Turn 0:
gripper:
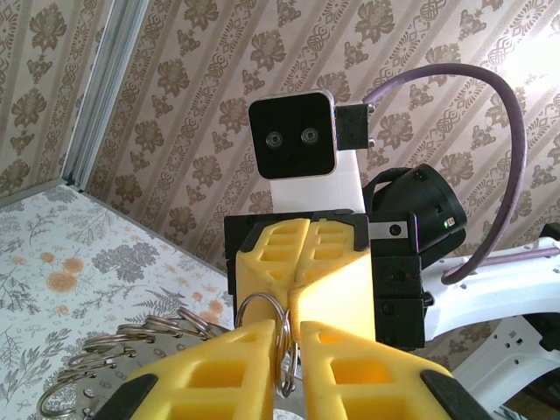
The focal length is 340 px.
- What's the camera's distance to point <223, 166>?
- 0.717 m
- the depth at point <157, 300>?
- 0.579 m
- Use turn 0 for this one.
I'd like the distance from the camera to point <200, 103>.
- 0.676 m
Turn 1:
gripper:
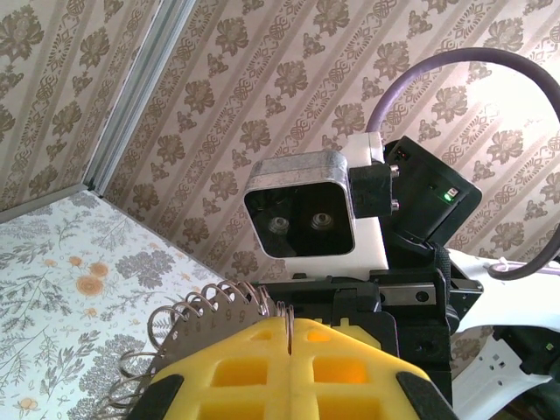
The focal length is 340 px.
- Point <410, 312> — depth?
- 0.174 m
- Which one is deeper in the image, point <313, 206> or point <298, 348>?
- point <313, 206>
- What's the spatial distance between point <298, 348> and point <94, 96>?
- 0.699 m
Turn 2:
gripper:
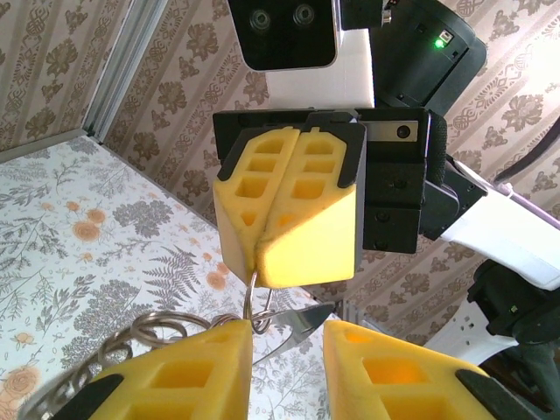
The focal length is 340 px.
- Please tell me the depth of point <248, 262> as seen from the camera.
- 0.100 m
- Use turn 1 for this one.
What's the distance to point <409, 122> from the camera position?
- 0.672 m
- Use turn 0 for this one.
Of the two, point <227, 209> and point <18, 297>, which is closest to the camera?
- point <18, 297>
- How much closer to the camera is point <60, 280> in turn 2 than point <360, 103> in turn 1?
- 0.207 m
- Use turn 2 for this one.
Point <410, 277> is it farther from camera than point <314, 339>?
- yes
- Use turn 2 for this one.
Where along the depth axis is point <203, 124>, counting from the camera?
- 0.740 m
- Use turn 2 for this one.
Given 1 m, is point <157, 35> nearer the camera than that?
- yes
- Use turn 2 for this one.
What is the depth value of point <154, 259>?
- 0.592 m
